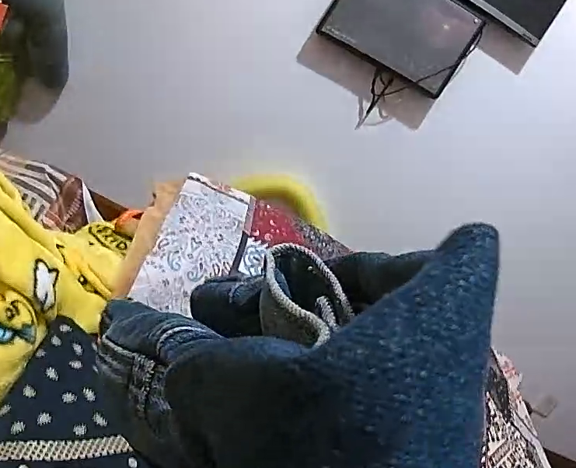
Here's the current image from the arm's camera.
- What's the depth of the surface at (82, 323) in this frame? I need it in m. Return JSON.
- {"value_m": 0.431}
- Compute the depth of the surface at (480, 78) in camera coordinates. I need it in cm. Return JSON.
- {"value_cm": 126.1}
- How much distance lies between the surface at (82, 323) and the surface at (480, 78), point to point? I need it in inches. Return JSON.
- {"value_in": 48.8}
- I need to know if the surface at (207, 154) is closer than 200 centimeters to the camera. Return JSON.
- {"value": true}
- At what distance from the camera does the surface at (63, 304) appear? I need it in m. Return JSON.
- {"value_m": 0.406}
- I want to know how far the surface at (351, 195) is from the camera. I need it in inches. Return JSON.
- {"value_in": 55.6}
